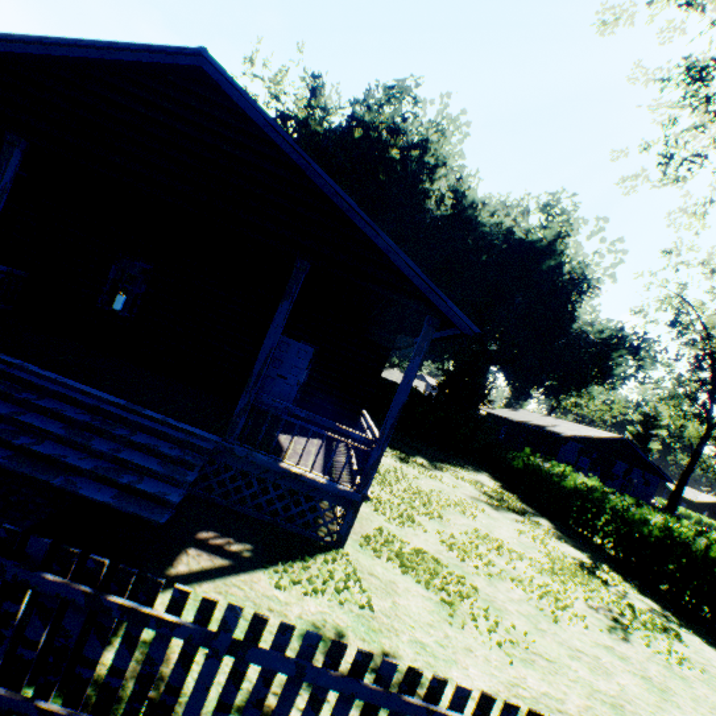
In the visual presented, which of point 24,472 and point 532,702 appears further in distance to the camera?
point 24,472

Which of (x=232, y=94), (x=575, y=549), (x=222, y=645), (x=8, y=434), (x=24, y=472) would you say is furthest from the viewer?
(x=575, y=549)

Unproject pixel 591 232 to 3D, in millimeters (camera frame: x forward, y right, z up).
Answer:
(39172, 21835, 11640)

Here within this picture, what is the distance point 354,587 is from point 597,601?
7631 mm

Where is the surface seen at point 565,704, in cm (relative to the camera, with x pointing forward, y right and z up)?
(543, 280, -468)

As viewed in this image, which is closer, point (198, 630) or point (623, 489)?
point (198, 630)

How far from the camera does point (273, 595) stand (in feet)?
17.6

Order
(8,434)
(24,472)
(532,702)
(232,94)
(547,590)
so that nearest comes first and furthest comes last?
(532,702) < (24,472) < (8,434) < (232,94) < (547,590)

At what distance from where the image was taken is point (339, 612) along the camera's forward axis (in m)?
5.55

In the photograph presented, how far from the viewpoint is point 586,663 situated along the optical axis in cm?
679

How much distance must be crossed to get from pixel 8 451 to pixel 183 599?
490 cm

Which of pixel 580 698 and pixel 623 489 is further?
pixel 623 489

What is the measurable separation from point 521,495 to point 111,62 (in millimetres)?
24814

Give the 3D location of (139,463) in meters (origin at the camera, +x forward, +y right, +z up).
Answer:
(6.31, -3.24, -1.57)

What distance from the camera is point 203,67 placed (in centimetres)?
680

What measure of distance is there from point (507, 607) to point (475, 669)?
8.96 feet

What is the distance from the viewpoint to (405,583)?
23.4 ft

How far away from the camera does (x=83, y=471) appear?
20.0ft

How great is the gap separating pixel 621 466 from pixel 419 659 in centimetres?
4110

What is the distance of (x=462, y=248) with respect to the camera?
3937 cm

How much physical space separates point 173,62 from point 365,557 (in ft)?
28.7

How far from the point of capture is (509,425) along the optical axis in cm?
4945

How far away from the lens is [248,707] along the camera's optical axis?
2.84 meters
